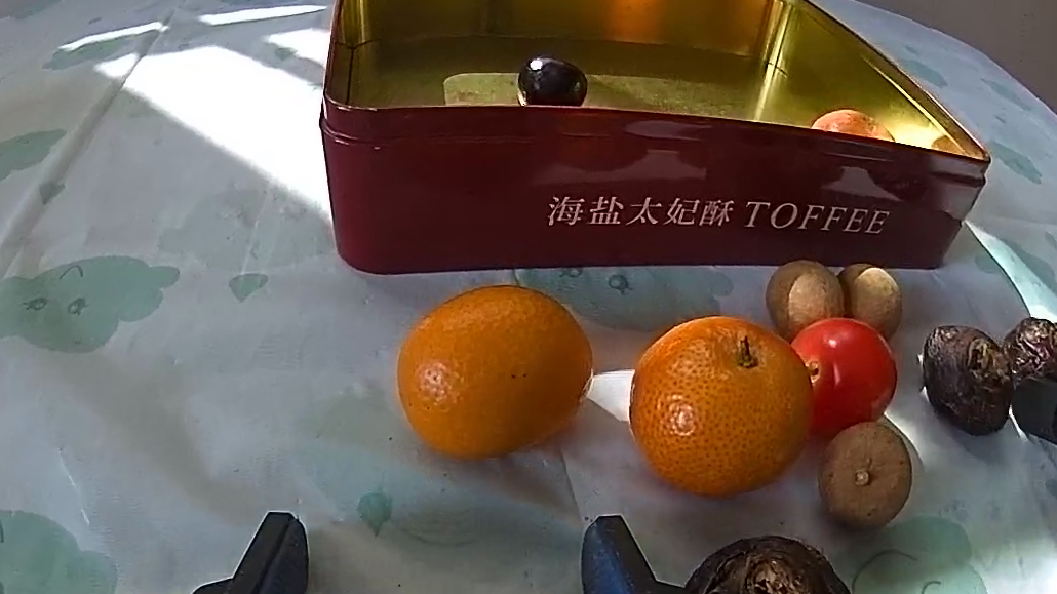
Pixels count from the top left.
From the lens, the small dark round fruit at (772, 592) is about 4 inches away.
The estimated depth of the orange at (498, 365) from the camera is 5 inches.
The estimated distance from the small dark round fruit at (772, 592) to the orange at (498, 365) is 3 inches.
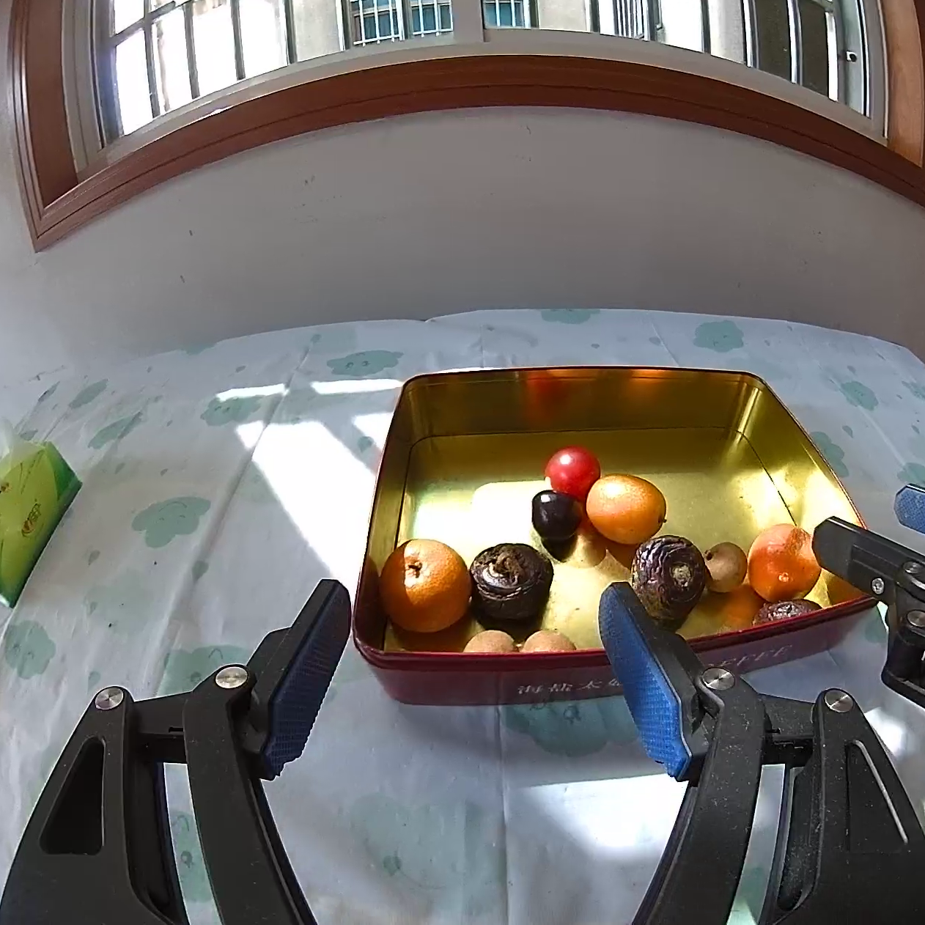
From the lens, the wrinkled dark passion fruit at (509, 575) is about 7 inches away.
